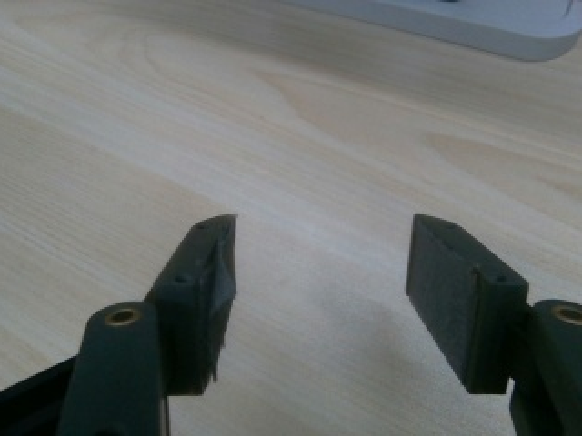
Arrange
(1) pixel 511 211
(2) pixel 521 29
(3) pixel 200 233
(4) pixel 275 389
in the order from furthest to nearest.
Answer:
(2) pixel 521 29 > (1) pixel 511 211 > (4) pixel 275 389 > (3) pixel 200 233

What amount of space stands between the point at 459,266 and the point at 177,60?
0.573ft

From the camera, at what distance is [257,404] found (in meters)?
0.125

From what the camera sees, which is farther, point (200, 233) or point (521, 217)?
point (521, 217)

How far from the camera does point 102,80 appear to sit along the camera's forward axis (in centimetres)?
19.7

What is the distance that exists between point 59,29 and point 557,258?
0.873 feet

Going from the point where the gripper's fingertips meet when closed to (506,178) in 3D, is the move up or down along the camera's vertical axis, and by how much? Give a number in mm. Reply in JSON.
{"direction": "up", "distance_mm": 22}

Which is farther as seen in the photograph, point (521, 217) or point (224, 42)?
point (224, 42)

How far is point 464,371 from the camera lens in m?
0.076

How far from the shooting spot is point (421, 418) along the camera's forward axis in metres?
0.120

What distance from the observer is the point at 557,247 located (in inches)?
5.48

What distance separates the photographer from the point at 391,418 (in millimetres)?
120

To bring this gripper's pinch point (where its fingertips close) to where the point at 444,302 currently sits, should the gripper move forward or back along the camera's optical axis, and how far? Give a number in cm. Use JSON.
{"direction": "back", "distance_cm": 2.7}

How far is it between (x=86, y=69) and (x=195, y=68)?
5.9cm

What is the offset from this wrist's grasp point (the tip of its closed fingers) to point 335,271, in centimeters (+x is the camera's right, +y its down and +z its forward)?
(0.8, 1.3, 3.0)

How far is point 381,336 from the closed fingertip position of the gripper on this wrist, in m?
0.044

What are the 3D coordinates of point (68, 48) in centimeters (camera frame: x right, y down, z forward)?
(-12.1, -9.2, 21.1)

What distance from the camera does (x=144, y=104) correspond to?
0.615 feet

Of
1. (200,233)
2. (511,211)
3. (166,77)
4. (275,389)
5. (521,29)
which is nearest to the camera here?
(200,233)

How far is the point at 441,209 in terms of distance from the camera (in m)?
0.150

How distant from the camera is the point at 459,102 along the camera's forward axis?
0.171m

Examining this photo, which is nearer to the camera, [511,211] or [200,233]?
[200,233]

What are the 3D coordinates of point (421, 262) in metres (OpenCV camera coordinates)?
(0.032, 0.011, 0.097)

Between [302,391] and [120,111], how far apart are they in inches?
5.87

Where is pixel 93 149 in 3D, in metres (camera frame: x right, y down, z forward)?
(-0.090, -0.031, 0.178)

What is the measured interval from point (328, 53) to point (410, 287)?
0.129 meters

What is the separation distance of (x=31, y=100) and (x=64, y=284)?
0.348 ft
